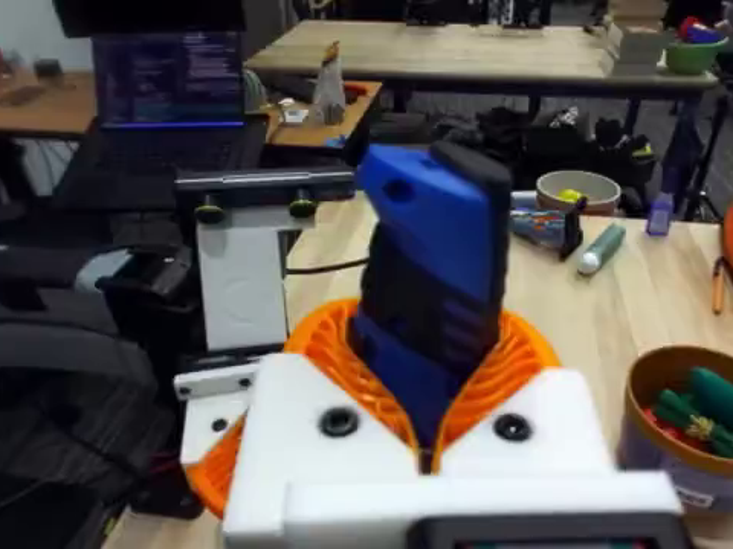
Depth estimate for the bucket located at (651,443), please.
~18.0 inches.

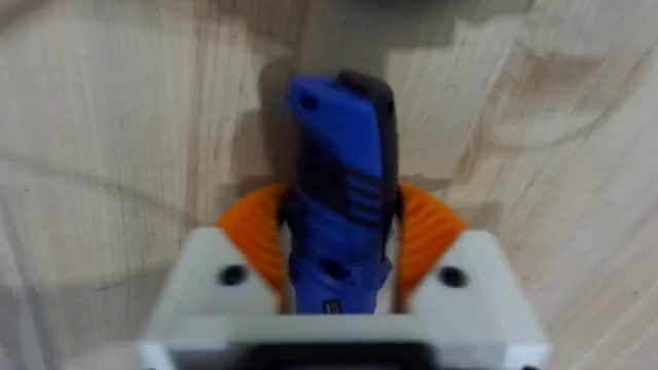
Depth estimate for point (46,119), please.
~6.8 inches.

